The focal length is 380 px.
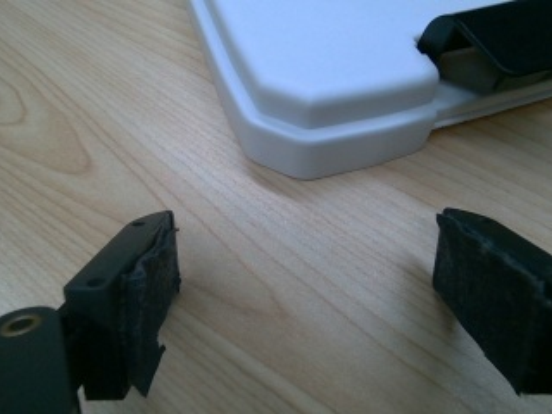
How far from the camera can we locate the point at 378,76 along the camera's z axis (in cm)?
10.5

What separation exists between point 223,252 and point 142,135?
5.5 cm

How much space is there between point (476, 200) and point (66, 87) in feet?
0.50

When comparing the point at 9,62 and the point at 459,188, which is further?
the point at 9,62

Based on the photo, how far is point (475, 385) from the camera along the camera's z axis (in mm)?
93

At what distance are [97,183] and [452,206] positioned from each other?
114 mm

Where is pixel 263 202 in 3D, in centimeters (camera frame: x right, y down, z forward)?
(-0.4, -0.1, 11.9)

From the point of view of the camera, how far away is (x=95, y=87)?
0.14 metres

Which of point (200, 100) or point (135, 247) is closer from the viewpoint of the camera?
point (135, 247)

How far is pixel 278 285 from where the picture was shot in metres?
0.10

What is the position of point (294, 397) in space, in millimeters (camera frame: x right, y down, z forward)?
(4, 46, 91)

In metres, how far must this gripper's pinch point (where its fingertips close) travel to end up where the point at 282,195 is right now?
0.01

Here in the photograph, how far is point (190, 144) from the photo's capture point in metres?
0.13

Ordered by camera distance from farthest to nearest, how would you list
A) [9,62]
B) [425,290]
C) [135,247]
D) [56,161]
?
[9,62]
[56,161]
[425,290]
[135,247]

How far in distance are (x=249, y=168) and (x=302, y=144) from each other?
24 millimetres

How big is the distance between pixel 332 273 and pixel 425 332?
0.094ft

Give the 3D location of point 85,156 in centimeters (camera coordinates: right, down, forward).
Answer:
(-6.5, -1.7, 12.7)

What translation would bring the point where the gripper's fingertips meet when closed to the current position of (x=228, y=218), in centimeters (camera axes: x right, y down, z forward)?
(-2.3, -0.3, 0.4)

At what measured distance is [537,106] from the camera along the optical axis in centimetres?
13.9

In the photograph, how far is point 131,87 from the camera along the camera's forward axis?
144mm

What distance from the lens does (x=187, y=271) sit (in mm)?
107

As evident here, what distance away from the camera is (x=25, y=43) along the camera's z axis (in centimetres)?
15.7

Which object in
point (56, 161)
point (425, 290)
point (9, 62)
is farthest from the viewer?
point (9, 62)

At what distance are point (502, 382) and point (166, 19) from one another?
18.0 cm

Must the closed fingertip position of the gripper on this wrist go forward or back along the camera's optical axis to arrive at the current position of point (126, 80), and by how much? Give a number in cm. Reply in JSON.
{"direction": "forward", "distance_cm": 3.3}

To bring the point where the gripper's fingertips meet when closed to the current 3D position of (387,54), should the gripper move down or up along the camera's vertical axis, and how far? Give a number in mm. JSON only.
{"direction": "up", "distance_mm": 51}
